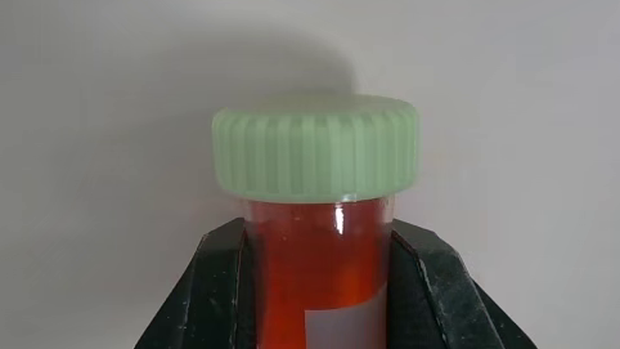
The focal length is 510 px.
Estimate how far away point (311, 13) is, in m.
0.10
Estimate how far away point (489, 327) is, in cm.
6.5
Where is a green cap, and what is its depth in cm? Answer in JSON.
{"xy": [301, 147], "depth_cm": 7.2}
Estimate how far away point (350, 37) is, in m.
0.10
